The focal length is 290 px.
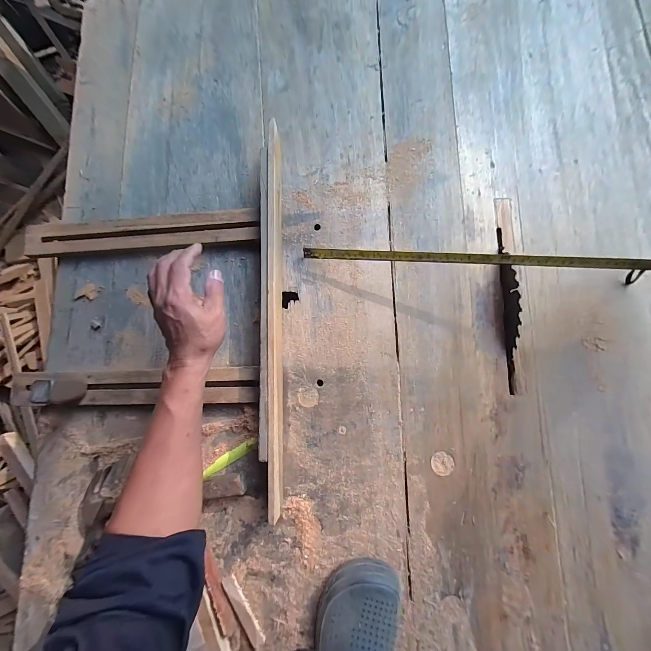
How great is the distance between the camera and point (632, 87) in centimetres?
50.7

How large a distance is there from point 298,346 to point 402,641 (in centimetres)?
45.3

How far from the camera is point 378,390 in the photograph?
46.7 centimetres

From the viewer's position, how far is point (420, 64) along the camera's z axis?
54.1 cm

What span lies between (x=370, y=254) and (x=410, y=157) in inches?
8.05

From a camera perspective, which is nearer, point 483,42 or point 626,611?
point 626,611

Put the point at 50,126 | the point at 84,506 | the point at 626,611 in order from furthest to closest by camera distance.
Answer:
the point at 50,126
the point at 84,506
the point at 626,611

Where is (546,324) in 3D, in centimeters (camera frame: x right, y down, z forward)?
(34.6, -0.2, 45.7)

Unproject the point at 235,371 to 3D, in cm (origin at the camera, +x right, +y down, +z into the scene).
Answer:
(-14.7, 7.4, 47.4)

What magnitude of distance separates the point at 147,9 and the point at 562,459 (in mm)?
1103

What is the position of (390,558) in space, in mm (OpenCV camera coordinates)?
(97, 348, 436)

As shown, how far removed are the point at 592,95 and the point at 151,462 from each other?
0.869 m

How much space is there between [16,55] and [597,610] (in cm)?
223.5

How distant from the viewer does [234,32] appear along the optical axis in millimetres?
573

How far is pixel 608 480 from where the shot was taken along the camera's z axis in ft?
1.399

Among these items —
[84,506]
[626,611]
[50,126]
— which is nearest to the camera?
[626,611]

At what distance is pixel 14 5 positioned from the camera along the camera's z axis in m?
1.086

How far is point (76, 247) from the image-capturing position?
527 mm

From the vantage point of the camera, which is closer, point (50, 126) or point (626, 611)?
point (626, 611)

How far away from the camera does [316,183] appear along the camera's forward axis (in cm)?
52.0

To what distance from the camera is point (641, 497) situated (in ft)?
1.362

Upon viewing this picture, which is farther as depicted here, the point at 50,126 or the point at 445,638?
the point at 50,126

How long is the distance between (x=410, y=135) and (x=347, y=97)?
0.456 feet
